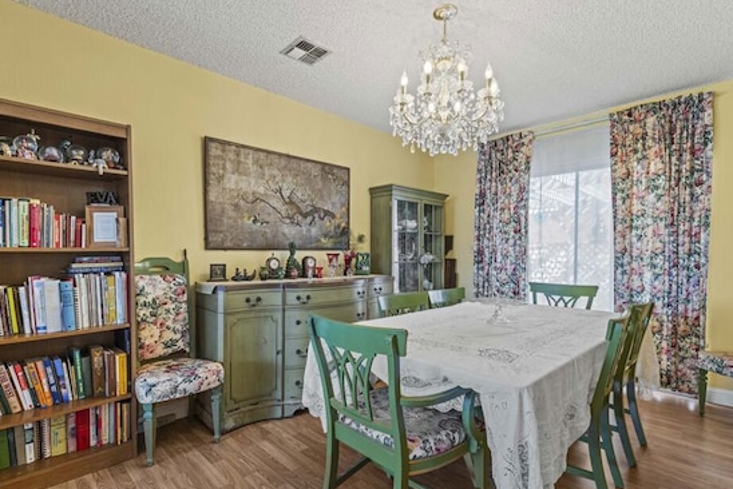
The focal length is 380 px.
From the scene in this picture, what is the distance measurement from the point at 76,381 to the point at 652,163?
452 centimetres

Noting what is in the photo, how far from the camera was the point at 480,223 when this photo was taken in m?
4.35

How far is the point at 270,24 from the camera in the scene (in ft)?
7.59

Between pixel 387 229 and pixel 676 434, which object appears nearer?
pixel 676 434

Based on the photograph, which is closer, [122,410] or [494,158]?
[122,410]

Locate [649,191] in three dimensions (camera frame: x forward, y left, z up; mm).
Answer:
(3351, -2443, 451)

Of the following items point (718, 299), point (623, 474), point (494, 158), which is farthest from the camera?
point (494, 158)

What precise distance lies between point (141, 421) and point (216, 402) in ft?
1.72

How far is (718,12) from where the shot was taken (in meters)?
2.23

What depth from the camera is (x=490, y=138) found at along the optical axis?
437 cm

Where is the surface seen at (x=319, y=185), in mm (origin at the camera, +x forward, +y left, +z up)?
(3616, 454, 560)

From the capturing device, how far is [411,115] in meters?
2.15

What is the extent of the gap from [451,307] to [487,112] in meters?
1.27

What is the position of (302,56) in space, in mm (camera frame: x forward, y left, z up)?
(2691, 447, 1310)

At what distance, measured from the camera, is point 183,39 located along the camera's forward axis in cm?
247

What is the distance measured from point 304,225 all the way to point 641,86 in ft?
9.97

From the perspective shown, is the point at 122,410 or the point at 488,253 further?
the point at 488,253

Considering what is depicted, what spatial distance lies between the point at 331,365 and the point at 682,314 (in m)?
3.12

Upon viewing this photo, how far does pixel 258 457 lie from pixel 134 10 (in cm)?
269

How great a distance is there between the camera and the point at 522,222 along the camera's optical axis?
13.3 ft

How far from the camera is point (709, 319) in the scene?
3.18m

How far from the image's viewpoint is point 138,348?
7.68 ft

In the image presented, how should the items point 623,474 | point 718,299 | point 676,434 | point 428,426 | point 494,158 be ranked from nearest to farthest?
point 428,426 < point 623,474 < point 676,434 < point 718,299 < point 494,158
